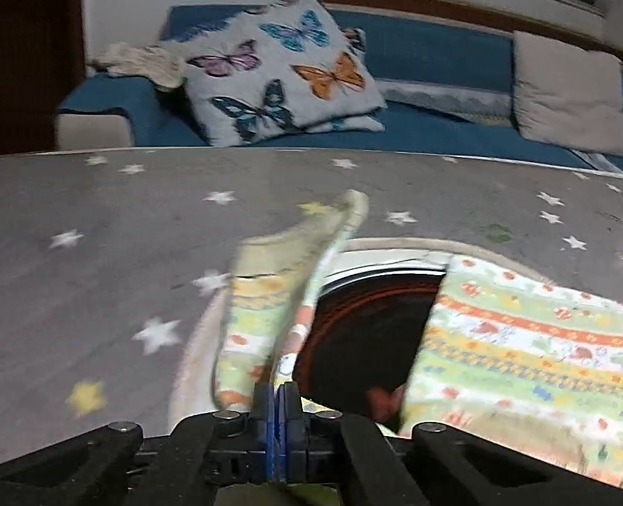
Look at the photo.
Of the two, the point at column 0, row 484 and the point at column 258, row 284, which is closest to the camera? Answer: the point at column 0, row 484
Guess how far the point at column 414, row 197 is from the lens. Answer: 44.4 cm
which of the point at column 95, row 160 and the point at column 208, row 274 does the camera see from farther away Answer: the point at column 95, row 160
